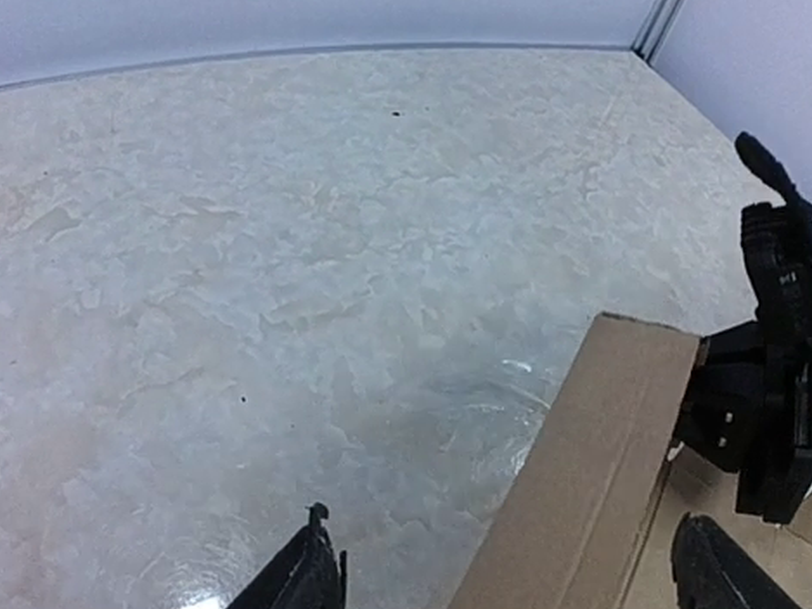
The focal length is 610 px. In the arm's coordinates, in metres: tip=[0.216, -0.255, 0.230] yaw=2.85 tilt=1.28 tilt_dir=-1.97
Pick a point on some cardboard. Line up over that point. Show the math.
Cardboard: at (568, 583)
Going straight down, the gripper lands: below the image
Error right in the image ≈ 0.048 m
Error up in the image ≈ 0.017 m
Image right, in the arm's axes = (cos(yaw), sin(yaw)) = (cos(2.85), sin(2.85)) = (-0.958, 0.287)
Image up, in the arm's axes = (-sin(yaw), cos(yaw)) = (-0.287, -0.958)
Move = error right × image right + error up × image up = 0.048 × (-0.958, 0.287) + 0.017 × (-0.287, -0.958) = (-0.051, -0.003) m
Target = tip + move = (0.216, -0.255) + (-0.051, -0.003) = (0.165, -0.258) m
Length of the move = √((-0.051)² + (-0.003)²) = 0.051 m
Lined up to begin with (within 0.02 m)? 0.051 ≥ 0.02, so no
